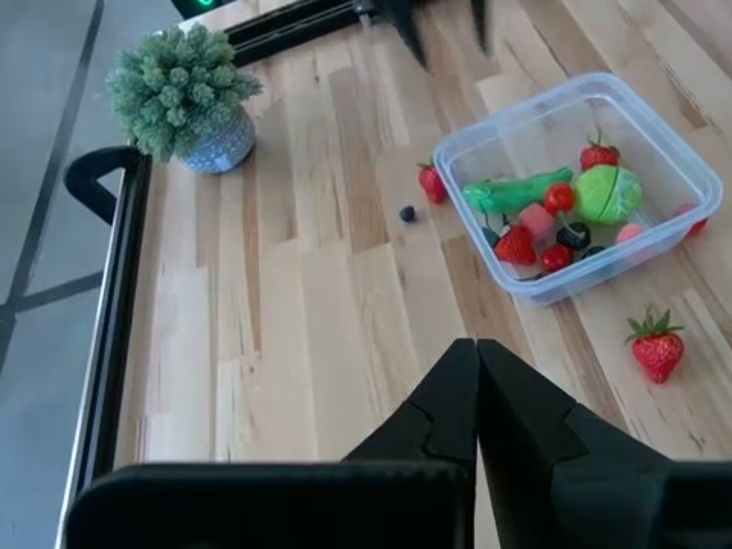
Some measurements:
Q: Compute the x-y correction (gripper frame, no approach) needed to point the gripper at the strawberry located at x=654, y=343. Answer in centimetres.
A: 14 centimetres to the right, 10 centimetres down
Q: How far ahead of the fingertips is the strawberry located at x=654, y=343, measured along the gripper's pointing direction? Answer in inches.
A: 8 inches
